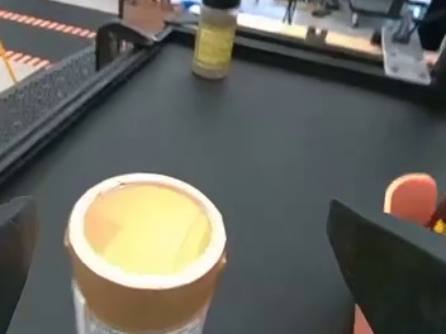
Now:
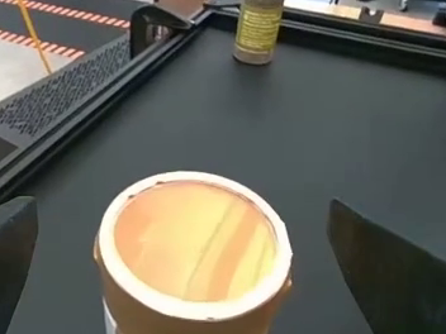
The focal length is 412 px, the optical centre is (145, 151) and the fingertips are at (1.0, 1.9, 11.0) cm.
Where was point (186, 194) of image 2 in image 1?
[143, 192]
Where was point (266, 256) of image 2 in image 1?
[204, 239]
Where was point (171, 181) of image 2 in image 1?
[132, 182]
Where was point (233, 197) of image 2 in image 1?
[181, 195]
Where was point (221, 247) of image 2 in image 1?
[170, 234]
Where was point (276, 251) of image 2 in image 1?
[212, 235]
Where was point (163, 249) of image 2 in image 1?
[123, 237]
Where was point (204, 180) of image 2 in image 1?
[160, 181]
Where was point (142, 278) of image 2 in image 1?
[106, 259]
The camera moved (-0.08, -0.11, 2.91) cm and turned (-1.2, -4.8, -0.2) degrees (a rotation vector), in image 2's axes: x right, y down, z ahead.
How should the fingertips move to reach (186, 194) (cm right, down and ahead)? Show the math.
Match in image 1: (143, 192)
Lens distortion: small, but there's too little parallax to triangulate reliably
Depth ≈ 13.9 cm
Right of the camera = (x − centre x) × depth / focal length = (186 − 145) × 13.9 / 412 = 1.4 cm
Down from the camera = (y − centre y) × depth / focal length = (194 − 151) × 13.9 / 412 = 1.5 cm
From the fingertips = (right, down, depth) − fingertips = (1.4, 1.5, 13.9) − (1.0, 1.9, 11.0) = (0.4, -0.4, 2.9) cm
If I closed now, would that point be between the fingertips? no
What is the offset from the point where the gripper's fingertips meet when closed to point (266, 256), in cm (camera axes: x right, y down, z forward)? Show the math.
Match in image 1: (204, 239)
Lens distortion: small
Without the rotation = (204, 239) rotated by (1.2, 4.8, 0.2) degrees = (239, 232)
Parallax in x = 239 − 266 = -27 px
Pixels from centre = 239 − 145 = 94 px
Depth = (focal length × move right − pixels from centre × move ahead) / parallax = (412 × (-0.08) − 94 × 2.91) / (-27) = (-32.96 − 273.54) / (-27) = -306.5 / (-27) = 11.4 cm
Right of the camera = (x − centre x) × depth / focal length = (266 − 145) × 11.4 / 412 = 3.3 cm
Down from the camera = (y − centre y) × depth / focal length = (256 − 151) × 11.4 / 412 = 2.9 cm
From the fingertips = (right, down, depth) − fingertips = (3.3, 2.9, 11.4) − (1.0, 1.9, 11.0) = (2.3, 1.0, 0.4) cm
If I closed now, would that point be between the fingertips? maybe
